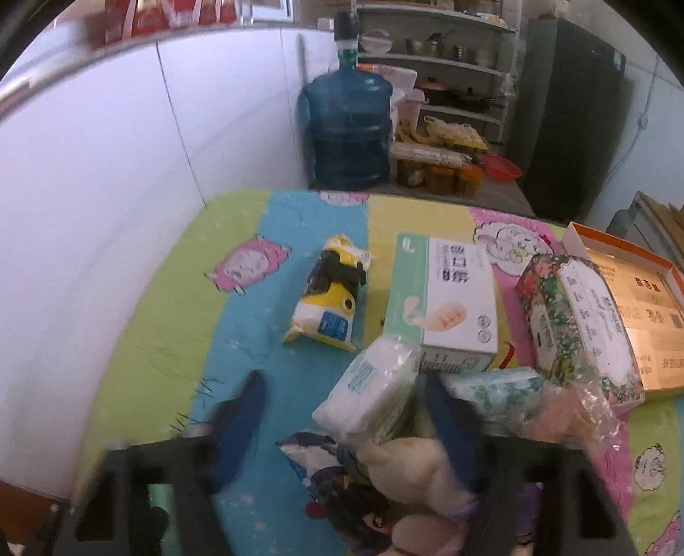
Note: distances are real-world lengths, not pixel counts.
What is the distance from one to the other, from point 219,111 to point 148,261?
0.891 ft

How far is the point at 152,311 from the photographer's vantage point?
24.9 cm

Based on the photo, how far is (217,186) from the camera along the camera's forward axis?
0.419m

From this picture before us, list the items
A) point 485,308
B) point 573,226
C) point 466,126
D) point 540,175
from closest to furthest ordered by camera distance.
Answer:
point 485,308
point 573,226
point 466,126
point 540,175

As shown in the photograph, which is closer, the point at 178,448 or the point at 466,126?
the point at 178,448

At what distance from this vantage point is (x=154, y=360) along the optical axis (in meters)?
0.211

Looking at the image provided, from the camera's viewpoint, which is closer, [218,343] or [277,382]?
[277,382]

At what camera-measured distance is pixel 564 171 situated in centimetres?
137.7

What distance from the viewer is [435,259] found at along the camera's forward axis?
178 mm

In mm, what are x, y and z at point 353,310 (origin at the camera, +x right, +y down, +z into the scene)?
(9, 25, 220)

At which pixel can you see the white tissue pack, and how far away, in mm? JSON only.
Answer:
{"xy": [372, 398], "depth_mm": 114}

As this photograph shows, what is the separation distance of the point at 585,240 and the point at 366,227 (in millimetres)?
299

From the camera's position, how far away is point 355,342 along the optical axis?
216 millimetres

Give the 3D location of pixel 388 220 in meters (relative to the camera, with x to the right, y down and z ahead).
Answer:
(0.053, -0.067, 0.318)

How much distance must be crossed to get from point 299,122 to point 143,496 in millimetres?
884

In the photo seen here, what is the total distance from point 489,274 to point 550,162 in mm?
1924

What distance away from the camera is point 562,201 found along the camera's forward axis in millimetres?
1545

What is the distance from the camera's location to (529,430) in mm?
108
